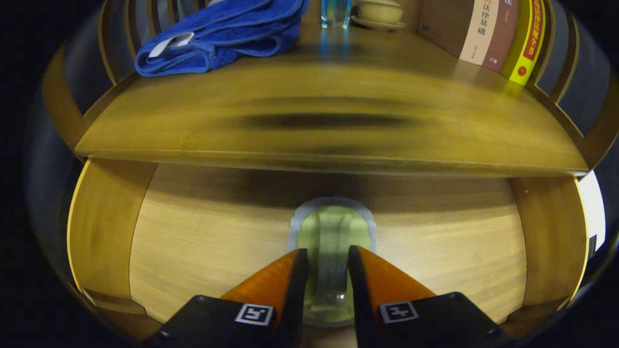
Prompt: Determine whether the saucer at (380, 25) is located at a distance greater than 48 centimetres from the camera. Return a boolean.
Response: false

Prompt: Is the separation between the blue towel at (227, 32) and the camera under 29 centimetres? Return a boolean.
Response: true

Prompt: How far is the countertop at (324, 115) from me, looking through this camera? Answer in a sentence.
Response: From the lens, the countertop at (324, 115) is about 11.1 centimetres away.

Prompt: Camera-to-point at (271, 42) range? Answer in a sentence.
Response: The distance from the camera to the point at (271, 42) comes out to 15.6 centimetres.

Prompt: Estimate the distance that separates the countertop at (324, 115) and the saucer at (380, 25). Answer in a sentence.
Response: The countertop at (324, 115) and the saucer at (380, 25) are 27.1 centimetres apart.

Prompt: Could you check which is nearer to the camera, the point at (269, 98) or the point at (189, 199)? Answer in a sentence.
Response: From the camera's viewpoint, the closer of the point at (269, 98) and the point at (189, 199) is the point at (269, 98).

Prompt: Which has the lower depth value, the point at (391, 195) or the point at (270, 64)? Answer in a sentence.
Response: Out of the point at (391, 195) and the point at (270, 64), closest to the camera is the point at (270, 64).

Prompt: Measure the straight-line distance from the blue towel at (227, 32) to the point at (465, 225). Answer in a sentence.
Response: From the blue towel at (227, 32) to the point at (465, 225) it is 31.0 centimetres.

